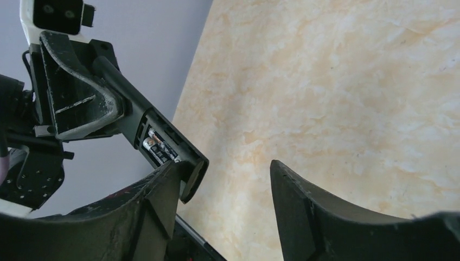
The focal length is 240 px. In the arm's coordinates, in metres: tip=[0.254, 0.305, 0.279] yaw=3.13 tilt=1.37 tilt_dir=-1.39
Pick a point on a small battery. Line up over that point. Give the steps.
Small battery: pixel (154, 135)
Where the gripper would land: (357, 203)
Offset right in the image ≈ -0.040 m
Offset up in the image ≈ 0.023 m
Image right, in the arm's axes = (cos(yaw), sin(yaw)) = (cos(3.13), sin(3.13)) = (-1.000, 0.012)
Image up, in the arm's axes = (-sin(yaw), cos(yaw)) = (-0.012, -1.000)
Move = offset right · image right + offset up · image up = -0.040 · (-1.000, 0.012) + 0.023 · (-0.012, -1.000) = (0.040, -0.023) m
New position = tip + move = (0.254, 0.305) + (0.040, -0.023) = (0.294, 0.282) m
Distance to move = √(0.040² + (-0.023)²) = 0.046 m
Already lined up (within 0.02 m)? 0.046 ≥ 0.02, so no
